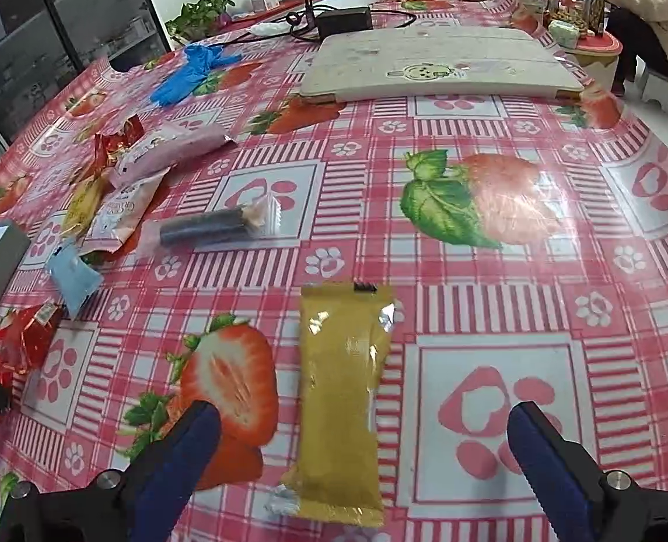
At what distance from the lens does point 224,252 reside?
193 millimetres

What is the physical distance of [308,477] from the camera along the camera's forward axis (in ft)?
0.337

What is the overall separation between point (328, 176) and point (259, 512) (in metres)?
0.179

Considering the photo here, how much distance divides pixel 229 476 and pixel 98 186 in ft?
0.919

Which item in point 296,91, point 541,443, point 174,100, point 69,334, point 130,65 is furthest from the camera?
point 130,65

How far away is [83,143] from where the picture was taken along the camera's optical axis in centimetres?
40.6

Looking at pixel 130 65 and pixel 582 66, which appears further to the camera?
pixel 130 65

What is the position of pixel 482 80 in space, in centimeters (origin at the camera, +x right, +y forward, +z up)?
(11.4, 24.1, 15.5)

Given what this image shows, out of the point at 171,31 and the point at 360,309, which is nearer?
the point at 360,309

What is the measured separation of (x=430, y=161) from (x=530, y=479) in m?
0.176

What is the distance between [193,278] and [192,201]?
69 millimetres

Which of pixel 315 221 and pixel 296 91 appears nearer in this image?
pixel 315 221

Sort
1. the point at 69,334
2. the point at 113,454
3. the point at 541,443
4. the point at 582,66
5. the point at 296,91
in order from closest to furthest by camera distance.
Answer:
1. the point at 541,443
2. the point at 113,454
3. the point at 69,334
4. the point at 296,91
5. the point at 582,66

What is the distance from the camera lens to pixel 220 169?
246mm

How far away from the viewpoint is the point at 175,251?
202 mm

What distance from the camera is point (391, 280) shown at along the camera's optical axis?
160 millimetres

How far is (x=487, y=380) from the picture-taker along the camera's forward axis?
12.3 centimetres

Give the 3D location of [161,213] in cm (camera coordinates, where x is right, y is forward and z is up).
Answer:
(-12.2, 23.1, 4.2)

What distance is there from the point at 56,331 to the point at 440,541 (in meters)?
0.254

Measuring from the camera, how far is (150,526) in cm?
5.8

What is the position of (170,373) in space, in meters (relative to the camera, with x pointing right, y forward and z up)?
(-0.079, 0.155, -0.047)

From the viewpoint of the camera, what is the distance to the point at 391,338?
143 mm
